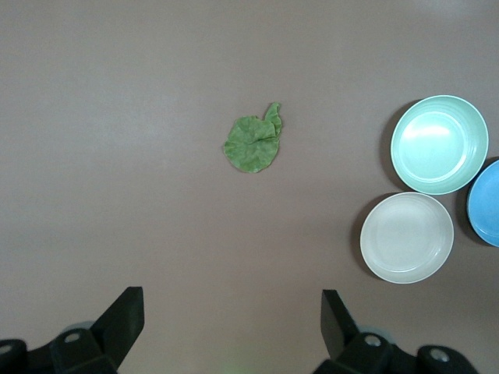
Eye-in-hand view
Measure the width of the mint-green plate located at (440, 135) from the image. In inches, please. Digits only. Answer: 7.8
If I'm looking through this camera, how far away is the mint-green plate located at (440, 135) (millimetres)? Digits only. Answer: 615
